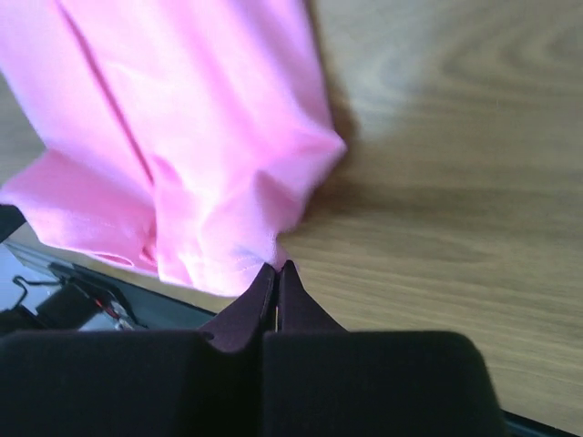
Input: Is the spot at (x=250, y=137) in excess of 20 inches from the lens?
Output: Nope
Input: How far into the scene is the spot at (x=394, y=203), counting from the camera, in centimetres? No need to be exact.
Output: 15 centimetres or so.
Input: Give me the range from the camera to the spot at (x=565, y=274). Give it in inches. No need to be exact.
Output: The camera is 5 inches from the spot at (x=565, y=274).
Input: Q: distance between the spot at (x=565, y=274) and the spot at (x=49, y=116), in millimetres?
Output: Approximately 299 millimetres.
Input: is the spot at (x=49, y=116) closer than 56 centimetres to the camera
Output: Yep
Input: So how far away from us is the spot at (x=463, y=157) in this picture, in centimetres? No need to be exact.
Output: It's roughly 12 centimetres from the lens.
